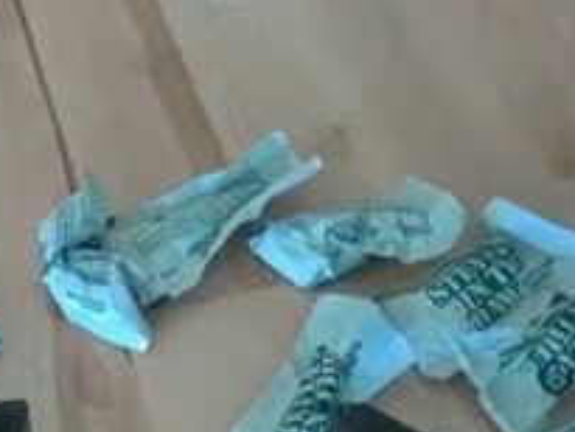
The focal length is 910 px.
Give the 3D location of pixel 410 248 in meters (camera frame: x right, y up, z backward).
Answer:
(0.030, -0.009, -0.243)

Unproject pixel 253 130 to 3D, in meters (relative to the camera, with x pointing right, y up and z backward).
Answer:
(-0.011, 0.025, -0.277)

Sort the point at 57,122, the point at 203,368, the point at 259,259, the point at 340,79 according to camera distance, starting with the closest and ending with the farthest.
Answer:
the point at 203,368, the point at 259,259, the point at 57,122, the point at 340,79

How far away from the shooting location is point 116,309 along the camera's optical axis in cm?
22.1

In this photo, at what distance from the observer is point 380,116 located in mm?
286

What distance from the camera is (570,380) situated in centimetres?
22.9

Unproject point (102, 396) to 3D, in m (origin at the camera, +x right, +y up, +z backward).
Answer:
(-0.045, -0.044, -0.214)

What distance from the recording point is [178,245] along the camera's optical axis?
0.24 metres

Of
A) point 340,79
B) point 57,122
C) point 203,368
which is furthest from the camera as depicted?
point 340,79

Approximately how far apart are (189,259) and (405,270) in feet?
0.18

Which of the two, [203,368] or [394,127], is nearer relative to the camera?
[203,368]

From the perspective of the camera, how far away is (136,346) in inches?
8.75

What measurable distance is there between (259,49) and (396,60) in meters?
0.04

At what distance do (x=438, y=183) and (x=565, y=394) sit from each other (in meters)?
0.07

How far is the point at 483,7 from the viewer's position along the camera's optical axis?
32.4cm

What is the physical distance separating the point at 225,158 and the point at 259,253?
38 millimetres

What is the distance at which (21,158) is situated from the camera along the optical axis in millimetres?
258

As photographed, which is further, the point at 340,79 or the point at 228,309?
the point at 340,79

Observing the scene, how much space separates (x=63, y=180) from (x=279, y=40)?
8.9cm

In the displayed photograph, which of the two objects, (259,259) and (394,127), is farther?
(394,127)

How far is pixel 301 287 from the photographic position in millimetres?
240

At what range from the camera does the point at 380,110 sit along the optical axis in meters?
0.29

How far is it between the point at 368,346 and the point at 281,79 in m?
0.10
